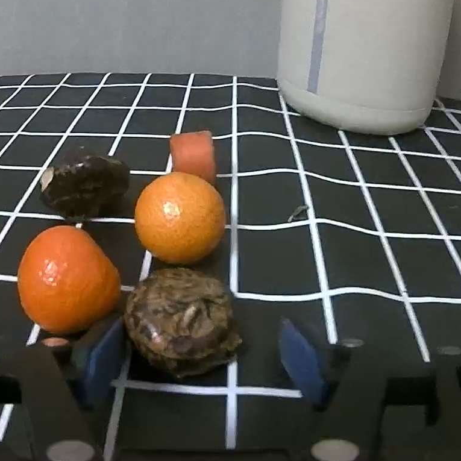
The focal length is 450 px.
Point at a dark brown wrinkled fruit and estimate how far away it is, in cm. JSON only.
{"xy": [179, 321], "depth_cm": 13.7}
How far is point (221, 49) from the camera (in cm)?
40.7
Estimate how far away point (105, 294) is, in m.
0.149
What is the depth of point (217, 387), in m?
0.145
